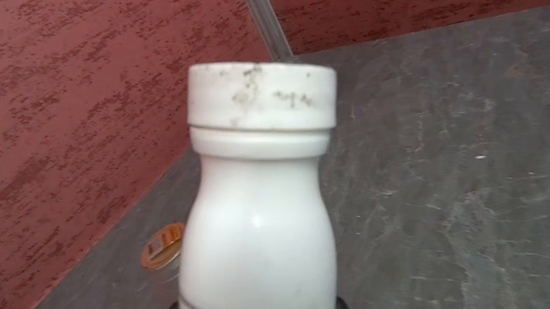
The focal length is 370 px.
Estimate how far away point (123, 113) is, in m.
0.572
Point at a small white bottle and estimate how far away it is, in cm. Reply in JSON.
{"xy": [257, 239], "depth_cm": 6.7}
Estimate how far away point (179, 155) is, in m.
0.640
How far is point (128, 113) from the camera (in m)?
0.578
